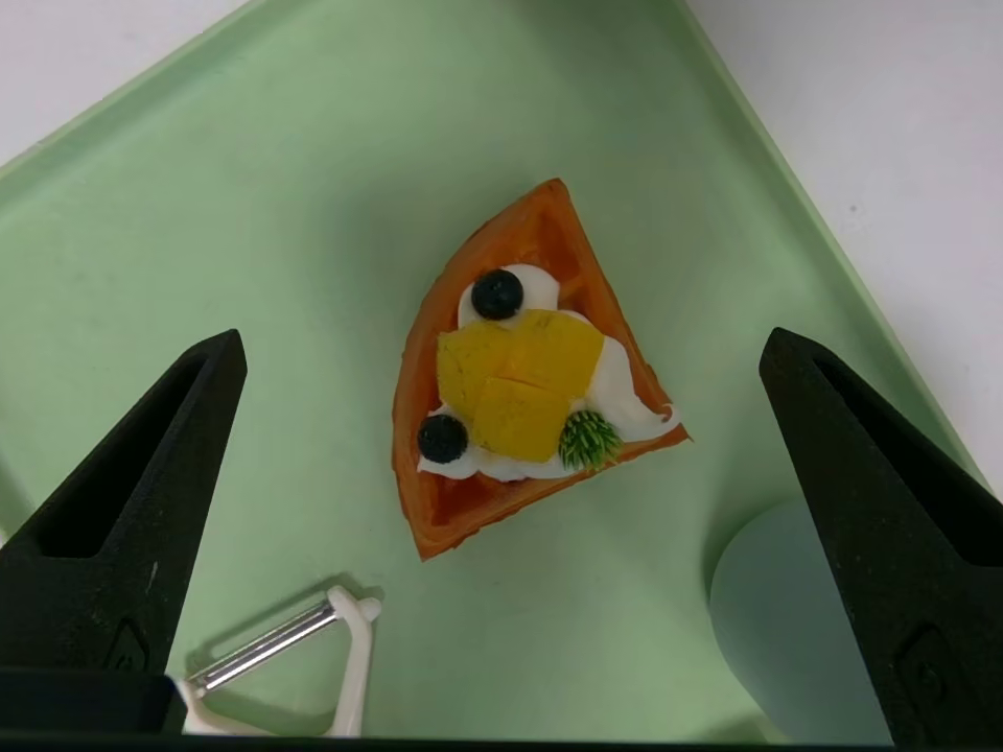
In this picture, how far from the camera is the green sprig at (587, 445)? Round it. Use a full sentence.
The distance between the lens and the green sprig at (587, 445) is 0.17 m.

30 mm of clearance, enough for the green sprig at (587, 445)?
yes

